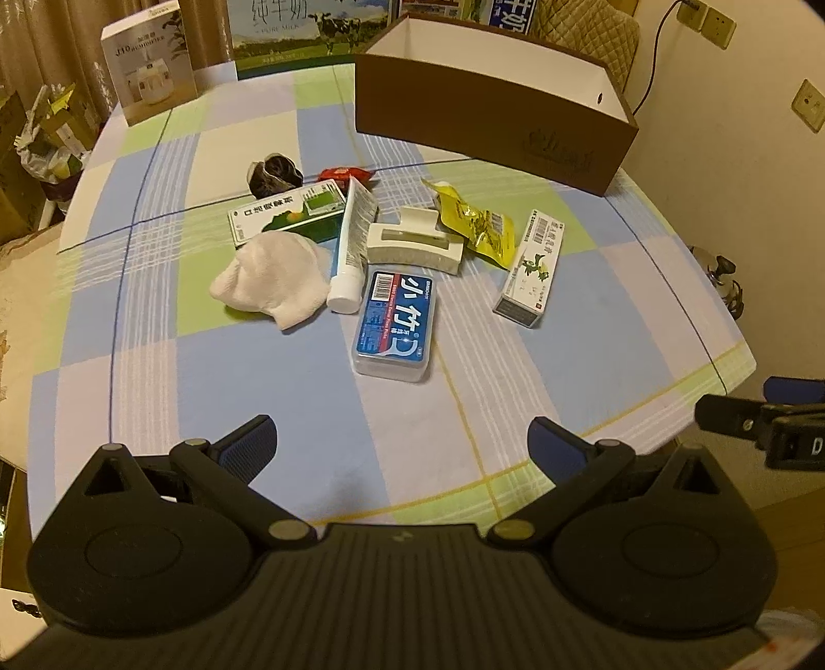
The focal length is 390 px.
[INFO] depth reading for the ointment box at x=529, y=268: 33.0 centimetres
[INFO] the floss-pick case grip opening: 5.5 centimetres
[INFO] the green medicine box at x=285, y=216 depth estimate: 33.9 centimetres
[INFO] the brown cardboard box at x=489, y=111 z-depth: 38.8 centimetres
